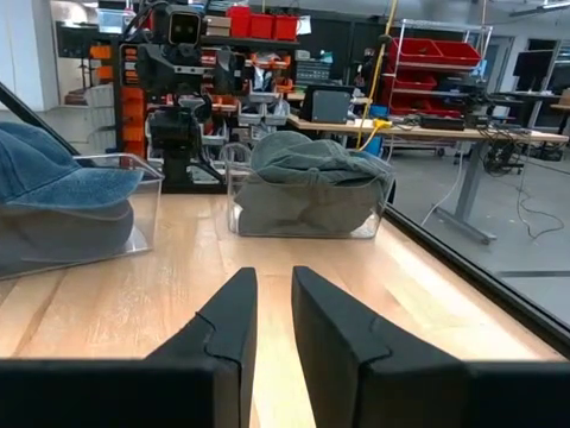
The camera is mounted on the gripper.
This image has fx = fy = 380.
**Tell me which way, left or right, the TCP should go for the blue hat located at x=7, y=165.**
Left, I think.

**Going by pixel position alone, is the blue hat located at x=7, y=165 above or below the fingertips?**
In the shot, the blue hat located at x=7, y=165 is above the fingertips.

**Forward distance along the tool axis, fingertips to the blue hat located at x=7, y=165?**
Around 28.6 cm to go.

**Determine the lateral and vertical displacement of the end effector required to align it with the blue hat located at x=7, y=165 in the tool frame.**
You'd move 24.4 cm left and 3.3 cm down.

